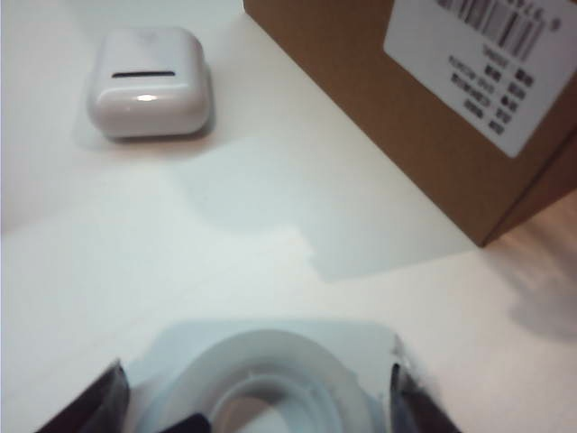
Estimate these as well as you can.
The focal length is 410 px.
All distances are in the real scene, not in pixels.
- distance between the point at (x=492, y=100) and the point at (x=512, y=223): 4.7 cm
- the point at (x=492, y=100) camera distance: 11.3 cm
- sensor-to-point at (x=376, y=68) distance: 14.7 cm
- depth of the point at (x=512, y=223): 13.9 cm
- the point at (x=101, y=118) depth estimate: 14.2 cm
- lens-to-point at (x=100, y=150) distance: 15.4 cm
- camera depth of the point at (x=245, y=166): 15.5 cm
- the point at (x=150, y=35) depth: 15.8 cm
